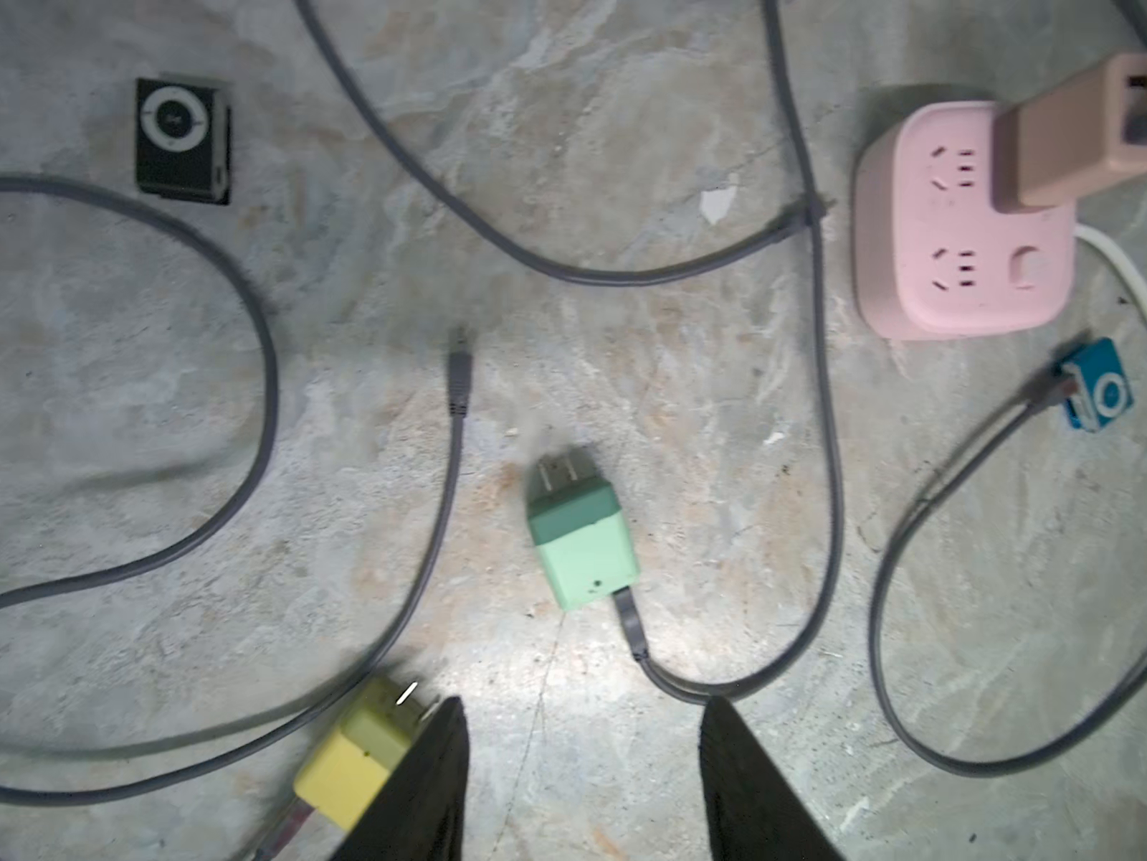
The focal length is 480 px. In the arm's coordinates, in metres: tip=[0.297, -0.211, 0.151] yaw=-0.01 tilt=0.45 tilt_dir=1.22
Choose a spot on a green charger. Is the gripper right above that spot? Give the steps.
Green charger: pixel (583, 537)
Going straight down, the gripper lands at: (542, 551)
Offset right in the picture ≈ 0.018 m
Offset up in the picture ≈ 0.005 m
Picture right, in the arm's axes = (cos(yaw), sin(yaw)) = (cos(-0.01), sin(-0.01)) = (1.000, -0.010)
Picture up, in the arm's axes = (-sin(yaw), cos(yaw)) = (0.010, 1.000)
Move = offset right · picture right + offset up · picture up = 0.018 · (1.000, -0.010) + 0.005 · (0.010, 1.000) = (0.018, 0.005) m
Goal = tip + move = (0.297, -0.211) + (0.018, 0.005) = (0.315, -0.206) m
Length of the move = √(0.018² + 0.005²) = 0.019 m
Lined up (within 0.02 m)? 0.019 < 0.02, so yes
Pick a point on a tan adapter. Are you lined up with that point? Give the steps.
Tan adapter: pixel (1074, 135)
Going straight down, the gripper lands at: (542, 551)
Offset right in the picture ≈ 0.205 m
Offset up in the picture ≈ 0.156 m
Picture right, in the arm's axes = (cos(yaw), sin(yaw)) = (cos(-0.01), sin(-0.01)) = (1.000, -0.010)
Picture up, in the arm's axes = (-sin(yaw), cos(yaw)) = (0.010, 1.000)
Move = offset right · picture right + offset up · picture up = 0.205 · (1.000, -0.010) + 0.156 · (0.010, 1.000) = (0.207, 0.154) m
Goal = tip + move = (0.297, -0.211) + (0.207, 0.154) = (0.504, -0.057) m
Length of the move = √(0.207² + 0.154²) = 0.258 m
Lined up (within 0.02 m)? 0.258 ≥ 0.02, so no
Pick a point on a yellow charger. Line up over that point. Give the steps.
Yellow charger: pixel (353, 761)
Going straight down, the gripper lands at: (542, 551)
Offset right in the picture ≈ -0.080 m
Offset up in the picture ≈ -0.080 m
Picture right, in the arm's axes = (cos(yaw), sin(yaw)) = (cos(-0.01), sin(-0.01)) = (1.000, -0.010)
Picture up, in the arm's axes = (-sin(yaw), cos(yaw)) = (0.010, 1.000)
Move = offset right · picture right + offset up · picture up = -0.080 · (1.000, -0.010) + (-0.080) · (0.010, 1.000) = (-0.081, -0.079) m
Goal = tip + move = (0.297, -0.211) + (-0.081, -0.079) = (0.216, -0.290) m
Length of the move = √((-0.081)² + (-0.079)²) = 0.113 m
Lined up already (within 0.02 m)? 0.113 ≥ 0.02, so no
